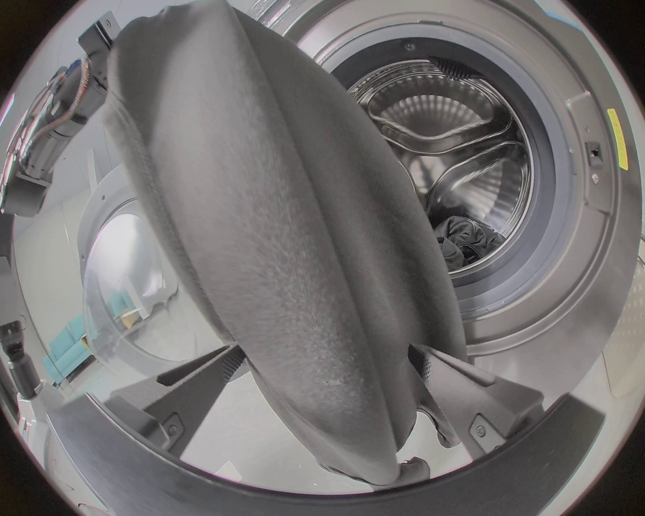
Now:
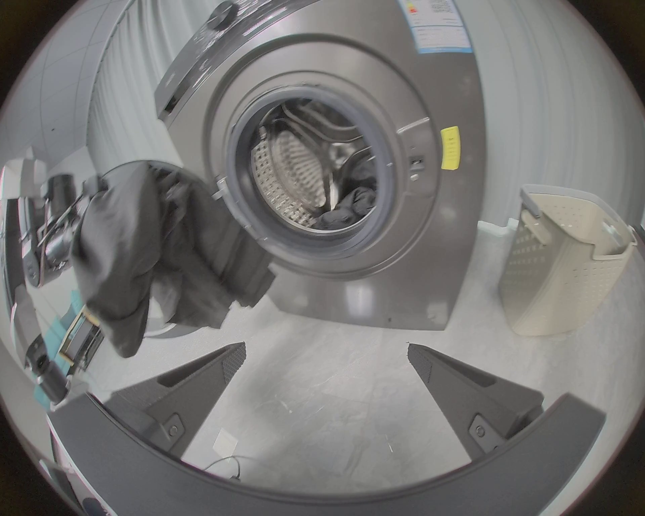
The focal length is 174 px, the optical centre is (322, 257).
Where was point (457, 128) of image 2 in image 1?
moved
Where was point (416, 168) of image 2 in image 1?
moved
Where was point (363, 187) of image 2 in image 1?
[457, 216]
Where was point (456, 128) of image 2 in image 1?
moved
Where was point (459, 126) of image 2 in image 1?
moved
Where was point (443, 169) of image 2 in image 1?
moved
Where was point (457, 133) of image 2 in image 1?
moved
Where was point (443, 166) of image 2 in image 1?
moved
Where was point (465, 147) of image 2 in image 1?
moved
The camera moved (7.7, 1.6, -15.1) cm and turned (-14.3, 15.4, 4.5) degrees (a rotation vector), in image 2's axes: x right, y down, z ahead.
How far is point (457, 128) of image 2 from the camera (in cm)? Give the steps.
Same point in image 1: it moved, so can't triangulate
Depth ≈ 14.6 cm
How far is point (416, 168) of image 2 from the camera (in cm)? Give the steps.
Same point in image 1: it moved, so can't triangulate
Depth ≈ 20.6 cm
